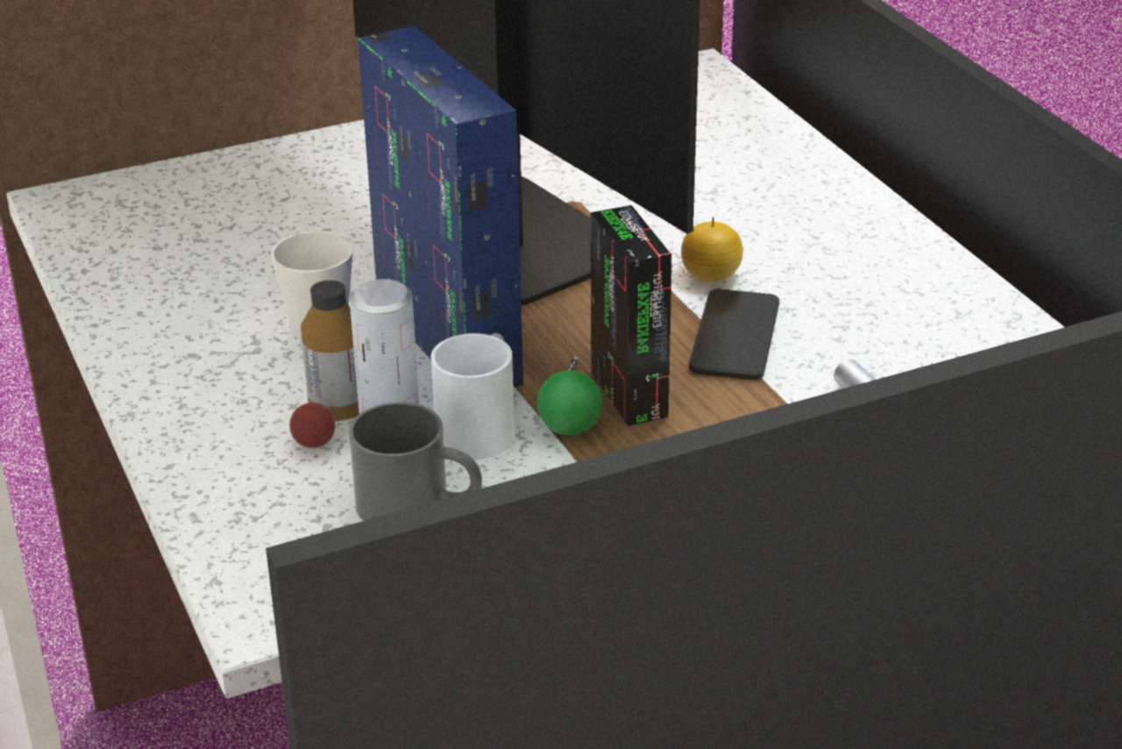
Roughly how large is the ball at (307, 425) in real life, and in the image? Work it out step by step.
True size ≈ 3.9 cm
Edge pixels: (289, 425), (335, 425)
Size in pixels = 335 − 289 = 46 px
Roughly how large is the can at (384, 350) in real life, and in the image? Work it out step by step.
True size ≈ 10.7 cm
Edge pixels: (379, 279), (389, 402)
Size in pixels = √((389 − 379)² + (402 − 279)²) = 123 px
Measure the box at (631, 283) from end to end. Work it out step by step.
True size ≈ 19.2 cm
Edge pixels: (631, 204), (631, 424)
Size in pixels = 424 − 204 = 220 px
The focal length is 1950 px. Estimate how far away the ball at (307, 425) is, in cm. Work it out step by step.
Distance = focal length × true size / size in pixels = 1950 × 3.9 / 46 = 165.3 cm
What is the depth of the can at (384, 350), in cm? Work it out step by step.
Distance = focal length × true size / size in pixels = 1950 × 10.7 / 123 = 169.6 cm
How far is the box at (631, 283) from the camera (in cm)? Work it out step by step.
Distance = focal length × true size / size in pixels = 1950 × 19.2 / 220 = 170.2 cm
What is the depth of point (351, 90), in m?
2.210
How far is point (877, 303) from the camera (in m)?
1.888
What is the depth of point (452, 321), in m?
1.733
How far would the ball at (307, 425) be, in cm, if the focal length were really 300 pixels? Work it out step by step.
Distance = focal length × true size / size in pixels = 300 × 3.9 / 46 = 25.4 cm
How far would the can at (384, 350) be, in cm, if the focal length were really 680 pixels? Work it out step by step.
Distance = focal length × true size / size in pixels = 680 × 10.7 / 123 = 59.2 cm
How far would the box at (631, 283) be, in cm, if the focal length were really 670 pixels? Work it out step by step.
Distance = focal length × true size / size in pixels = 670 × 19.2 / 220 = 58.5 cm
